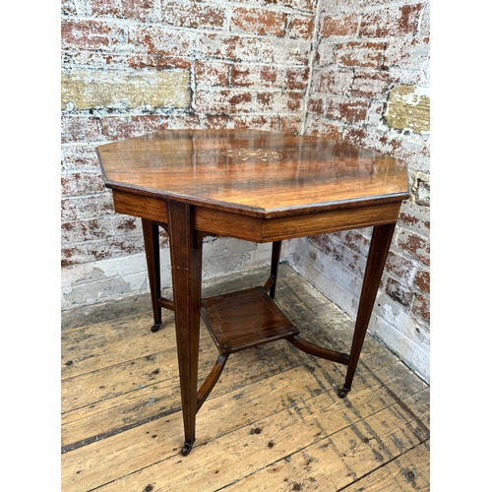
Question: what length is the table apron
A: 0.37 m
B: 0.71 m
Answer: B: 0.71 m

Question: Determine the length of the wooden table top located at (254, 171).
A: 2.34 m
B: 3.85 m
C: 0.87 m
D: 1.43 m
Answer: C: 0.87 m

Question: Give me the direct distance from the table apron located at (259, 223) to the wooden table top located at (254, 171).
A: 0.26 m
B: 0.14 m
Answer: A: 0.26 m

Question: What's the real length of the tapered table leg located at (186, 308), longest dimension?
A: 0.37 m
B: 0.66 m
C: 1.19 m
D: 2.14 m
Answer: B: 0.66 m

